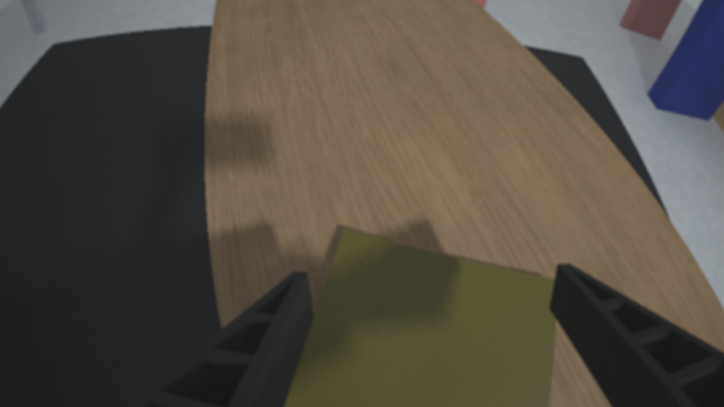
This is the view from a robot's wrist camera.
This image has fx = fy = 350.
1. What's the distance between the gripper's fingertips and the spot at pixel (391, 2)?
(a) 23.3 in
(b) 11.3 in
b
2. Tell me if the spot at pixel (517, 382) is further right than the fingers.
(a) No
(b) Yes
b
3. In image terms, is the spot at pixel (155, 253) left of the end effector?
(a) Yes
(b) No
a
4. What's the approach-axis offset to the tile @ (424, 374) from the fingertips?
0.5 in
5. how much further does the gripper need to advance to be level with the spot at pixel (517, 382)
0.4 in
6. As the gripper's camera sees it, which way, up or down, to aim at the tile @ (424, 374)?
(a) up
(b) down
b
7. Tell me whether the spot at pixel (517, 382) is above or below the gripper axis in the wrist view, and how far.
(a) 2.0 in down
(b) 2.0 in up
a
